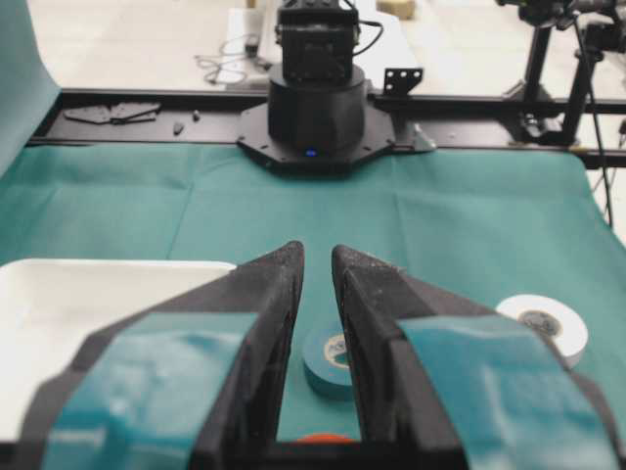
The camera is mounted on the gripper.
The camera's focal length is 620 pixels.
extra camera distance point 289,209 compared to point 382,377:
58 centimetres
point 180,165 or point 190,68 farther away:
Point 190,68
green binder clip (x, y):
Not found
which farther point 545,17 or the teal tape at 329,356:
Point 545,17
